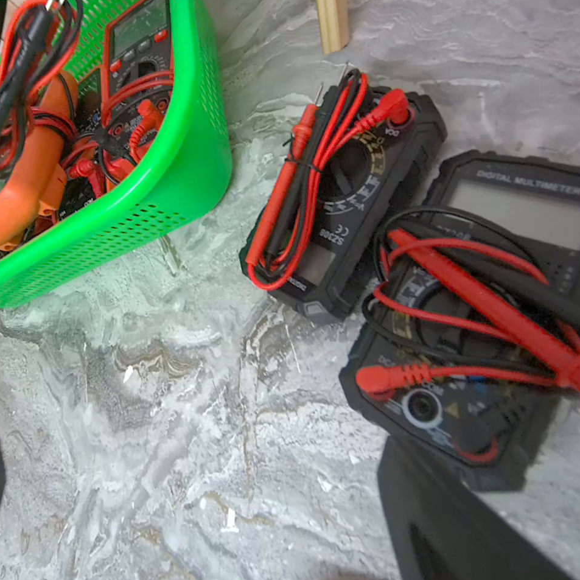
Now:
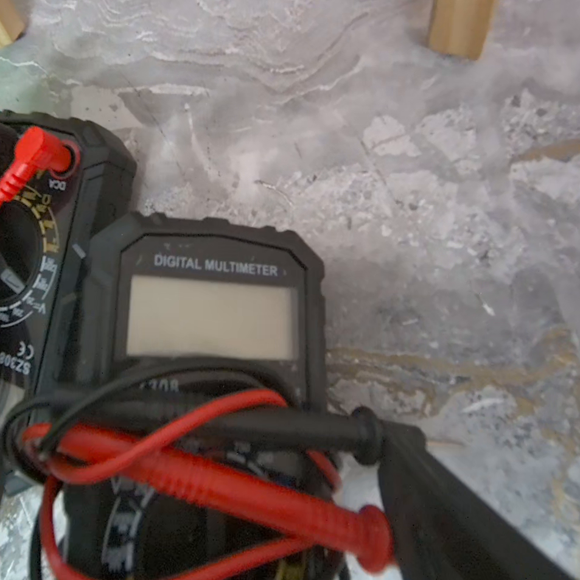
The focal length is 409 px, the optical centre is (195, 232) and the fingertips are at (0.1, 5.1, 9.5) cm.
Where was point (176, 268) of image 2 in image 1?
[492, 179]
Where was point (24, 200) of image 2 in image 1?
[362, 139]
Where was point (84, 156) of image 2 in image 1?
[418, 117]
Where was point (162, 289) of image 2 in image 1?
[480, 189]
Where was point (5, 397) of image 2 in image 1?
[319, 256]
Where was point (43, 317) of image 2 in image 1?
[361, 212]
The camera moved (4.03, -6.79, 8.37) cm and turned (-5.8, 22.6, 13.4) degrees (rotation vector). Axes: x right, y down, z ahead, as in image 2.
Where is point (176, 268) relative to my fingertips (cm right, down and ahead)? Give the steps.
In image 1: (492, 179)
Lens distortion: small
With the camera's turn undone = (492, 179) rotated by (5.8, -22.6, -13.4) degrees = (277, 107)
Parallax in y = 107 - 268 = -161 px
Pixels from centre = 107 - 232 = -125 px
Depth = (focal length * move down - pixels from centre * move ahead) / parallax = (409 * (-6.79) - (-125) * 8.37) / (-161) = (-2777.11 - (-1046.25)) / (-161) = -1730.86 / (-161) = 10.8 cm
Right of the camera = (x - centre x) * depth / focal length = (176 - 195) * 10.8 / 409 = -0.5 cm
Down from the camera = (y - centre y) * depth / focal length = (268 - 232) * 10.8 / 409 = 1.0 cm
From the fingertips = (right, down, depth) - fingertips = (-0.5, 1.0, 10.8) - (0.1, 5.1, 9.5) = (-0.6, -4.1, 1.3) cm
Between the fingers? no
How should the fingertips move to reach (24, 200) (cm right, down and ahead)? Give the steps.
In image 1: (362, 139)
Lens distortion: small
With the camera's turn undone = (362, 139) rotated by (5.8, -22.6, -13.4) degrees = (166, 85)
Parallax in x = 166 - 24 = 142 px
Pixels from centre = 166 - 195 = -29 px
Depth = (focal length * move right - pixels from centre * move ahead) / parallax = (409 * 4.03 - (-29) * 8.37) / 142 = (1648.27 - (-242.73)) / 142 = 1891 / 142 = 13.3 cm
Right of the camera = (x - centre x) * depth / focal length = (24 - 195) * 13.3 / 409 = -5.6 cm
Down from the camera = (y - centre y) * depth / focal length = (200 - 232) * 13.3 / 409 = -1.0 cm
From the fingertips = (right, down, depth) - fingertips = (-5.6, -1.0, 13.3) - (0.1, 5.1, 9.5) = (-5.7, -6.1, 3.8) cm
Between the fingers? no
